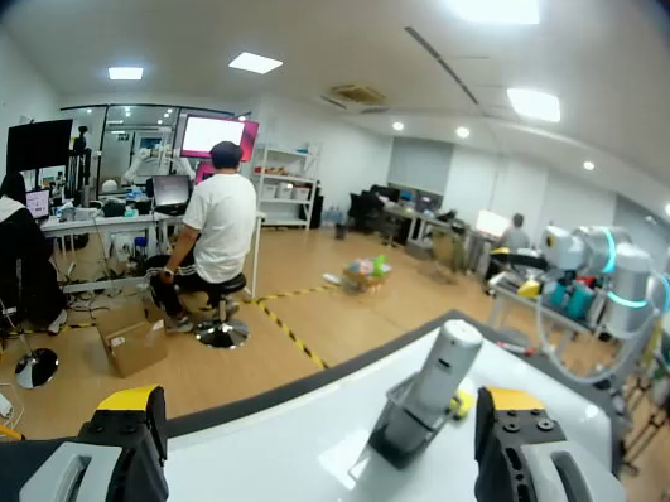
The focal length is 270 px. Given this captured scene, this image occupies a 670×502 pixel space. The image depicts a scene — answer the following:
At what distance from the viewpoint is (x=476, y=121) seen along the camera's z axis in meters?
3.38

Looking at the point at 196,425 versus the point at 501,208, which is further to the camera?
the point at 501,208

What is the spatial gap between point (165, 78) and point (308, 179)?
131.19 inches

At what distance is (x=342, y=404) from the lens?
0.35 m

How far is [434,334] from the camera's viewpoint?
61.4 centimetres

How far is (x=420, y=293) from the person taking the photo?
3.08 meters

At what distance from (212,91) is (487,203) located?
5.55 metres

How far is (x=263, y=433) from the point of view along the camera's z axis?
0.898 ft

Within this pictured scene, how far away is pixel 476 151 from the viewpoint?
176.05 inches

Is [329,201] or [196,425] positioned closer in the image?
[196,425]

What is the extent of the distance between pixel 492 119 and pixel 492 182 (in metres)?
1.49

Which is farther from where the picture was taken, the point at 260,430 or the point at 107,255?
the point at 107,255

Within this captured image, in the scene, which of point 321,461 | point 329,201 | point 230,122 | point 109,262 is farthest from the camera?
point 329,201

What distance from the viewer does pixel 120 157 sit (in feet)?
11.60

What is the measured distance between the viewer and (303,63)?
285.4 cm

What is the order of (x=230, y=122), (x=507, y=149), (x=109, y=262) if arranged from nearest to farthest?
(x=230, y=122) → (x=109, y=262) → (x=507, y=149)

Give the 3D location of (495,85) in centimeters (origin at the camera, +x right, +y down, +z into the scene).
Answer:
(178.7, -190.0, 216.2)

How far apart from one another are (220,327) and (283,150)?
3.69m

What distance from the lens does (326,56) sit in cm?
257.6

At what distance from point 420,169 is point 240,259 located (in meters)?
5.09

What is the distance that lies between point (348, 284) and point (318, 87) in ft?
10.31

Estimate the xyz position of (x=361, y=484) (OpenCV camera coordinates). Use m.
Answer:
(0.035, 0.271, 0.222)

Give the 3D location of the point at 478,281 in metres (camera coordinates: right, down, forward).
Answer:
(2.490, 0.484, 4.130)
